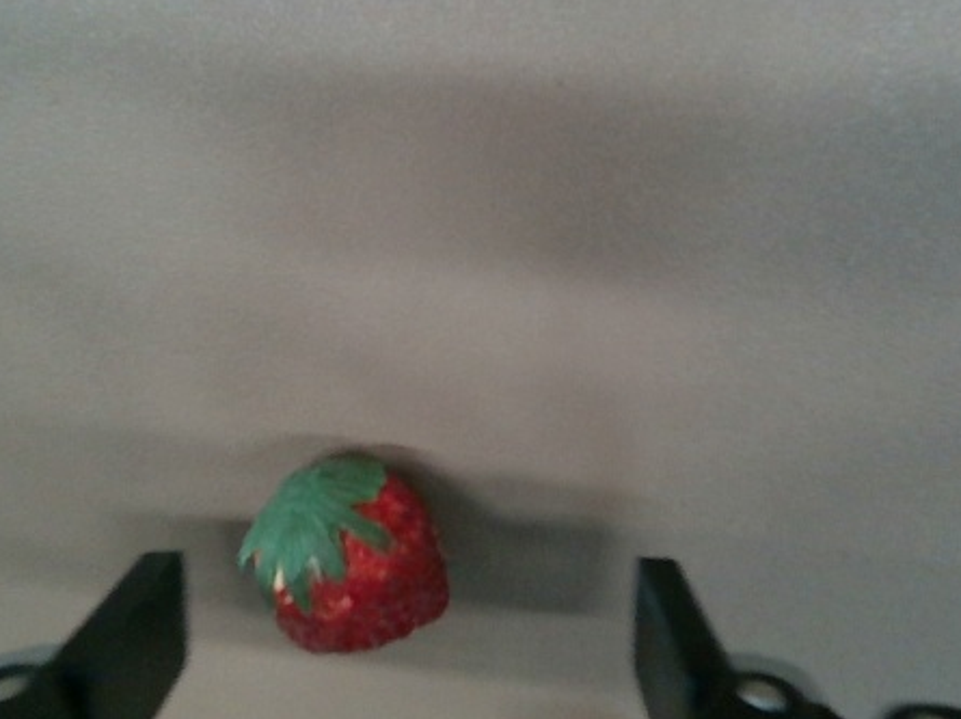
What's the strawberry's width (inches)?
The strawberry is approximately 1.2in in width.

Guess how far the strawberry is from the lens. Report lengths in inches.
The strawberry has a depth from the camera of 5.3in.

